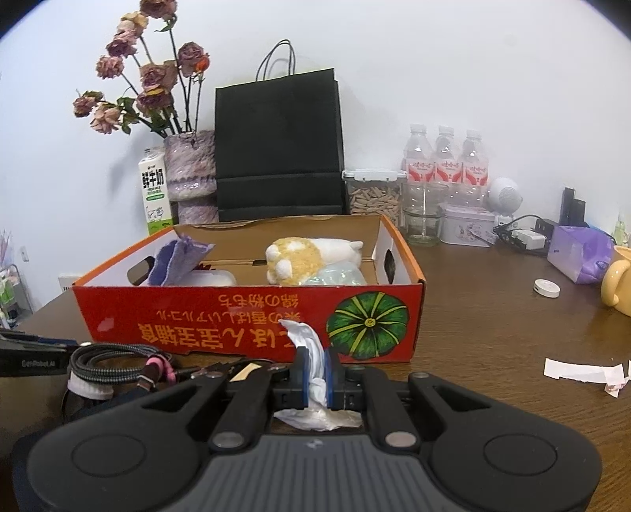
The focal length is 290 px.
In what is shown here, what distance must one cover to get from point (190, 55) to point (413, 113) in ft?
1.559

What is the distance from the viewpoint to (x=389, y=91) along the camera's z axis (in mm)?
521

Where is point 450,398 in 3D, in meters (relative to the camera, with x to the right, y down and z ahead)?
(0.039, 0.033, 0.075)

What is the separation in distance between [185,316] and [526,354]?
0.990 feet

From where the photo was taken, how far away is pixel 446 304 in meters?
0.308

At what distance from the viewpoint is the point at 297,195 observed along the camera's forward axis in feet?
1.777

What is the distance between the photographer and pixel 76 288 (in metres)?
0.224

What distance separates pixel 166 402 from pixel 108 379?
13.8 centimetres

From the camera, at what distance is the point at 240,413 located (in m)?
0.067

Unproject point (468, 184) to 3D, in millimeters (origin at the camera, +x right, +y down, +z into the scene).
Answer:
(317, -209, 527)

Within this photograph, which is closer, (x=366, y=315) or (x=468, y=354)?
(x=366, y=315)

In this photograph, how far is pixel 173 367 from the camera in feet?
0.739

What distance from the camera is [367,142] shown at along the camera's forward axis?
58.1 cm

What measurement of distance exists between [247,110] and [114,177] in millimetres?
545

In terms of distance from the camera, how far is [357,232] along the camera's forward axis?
1.350ft

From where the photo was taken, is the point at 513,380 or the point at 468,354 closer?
the point at 513,380

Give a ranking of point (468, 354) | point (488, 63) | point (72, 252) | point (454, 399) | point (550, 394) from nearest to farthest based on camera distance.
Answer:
point (454, 399)
point (550, 394)
point (468, 354)
point (488, 63)
point (72, 252)
